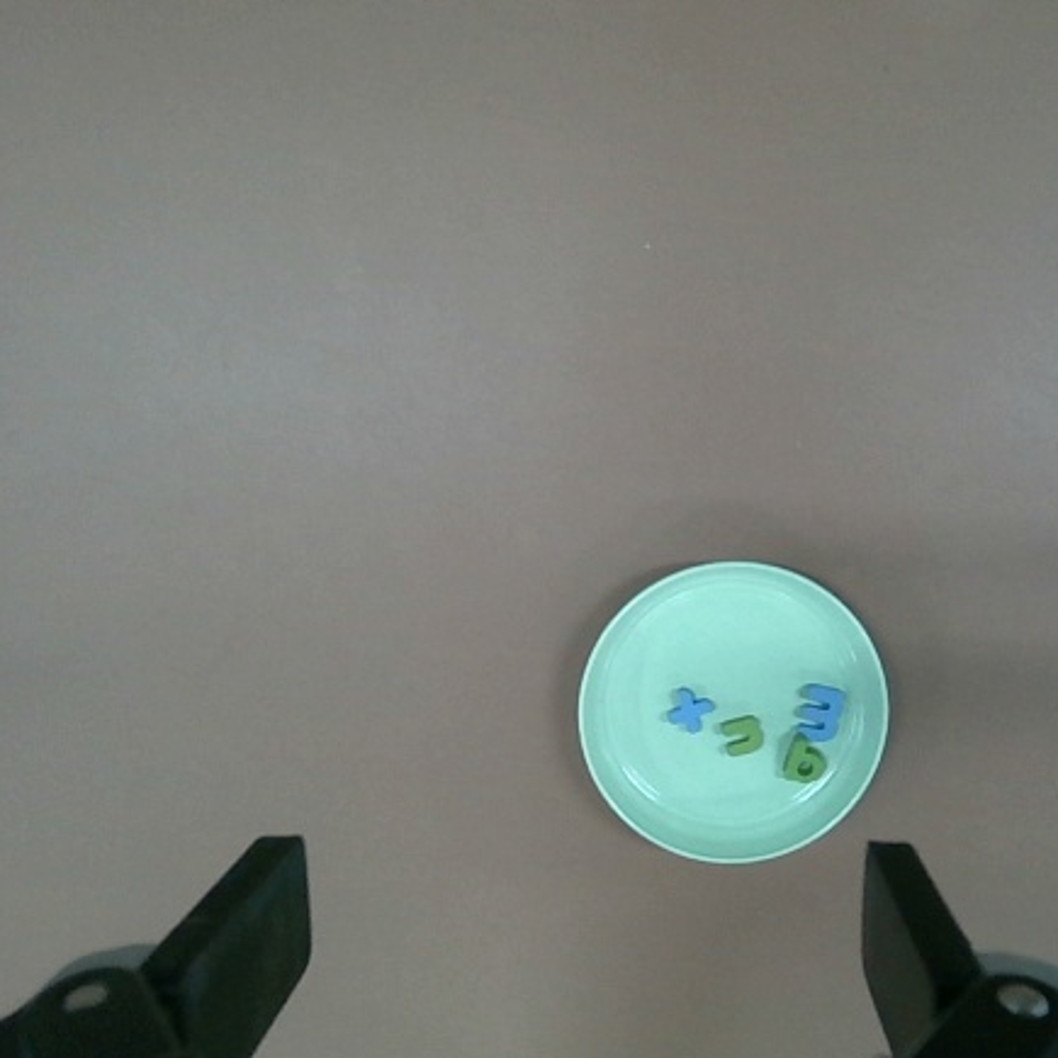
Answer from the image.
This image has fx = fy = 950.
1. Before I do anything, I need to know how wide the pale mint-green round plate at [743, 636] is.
About 19.8 centimeters.
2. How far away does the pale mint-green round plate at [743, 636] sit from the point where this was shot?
About 62.5 centimeters.
